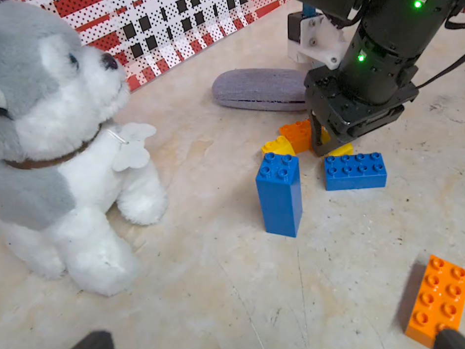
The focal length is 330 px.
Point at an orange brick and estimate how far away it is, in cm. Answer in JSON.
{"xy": [440, 301], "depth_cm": 25.9}
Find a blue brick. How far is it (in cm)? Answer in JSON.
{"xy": [279, 171], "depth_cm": 28.7}
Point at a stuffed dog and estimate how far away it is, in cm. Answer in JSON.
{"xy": [39, 91], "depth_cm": 22.5}
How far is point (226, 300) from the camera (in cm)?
29.7
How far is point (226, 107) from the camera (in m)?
0.49
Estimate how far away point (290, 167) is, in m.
0.29
